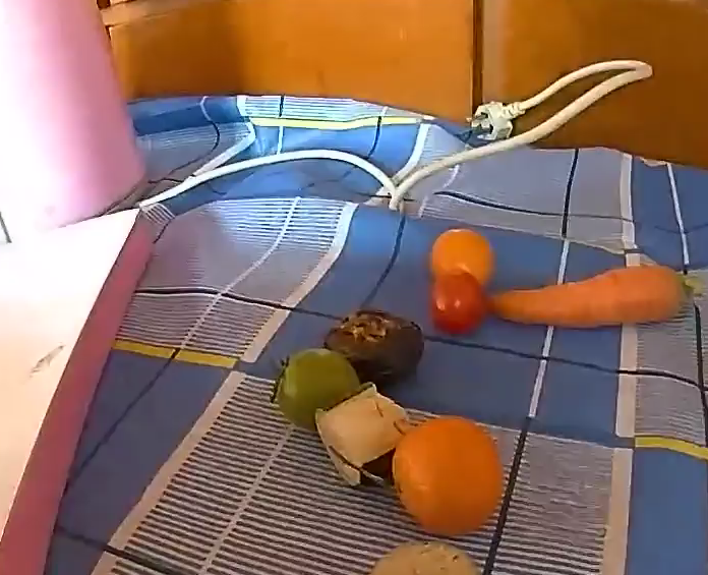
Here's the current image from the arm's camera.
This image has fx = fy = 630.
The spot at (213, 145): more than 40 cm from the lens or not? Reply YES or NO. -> YES
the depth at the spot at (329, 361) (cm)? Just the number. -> 24.5
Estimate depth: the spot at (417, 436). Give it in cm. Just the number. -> 20.1
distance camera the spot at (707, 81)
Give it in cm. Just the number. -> 42.0
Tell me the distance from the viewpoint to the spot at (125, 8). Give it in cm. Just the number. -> 56.7
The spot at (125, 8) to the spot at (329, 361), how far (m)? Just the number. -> 0.510
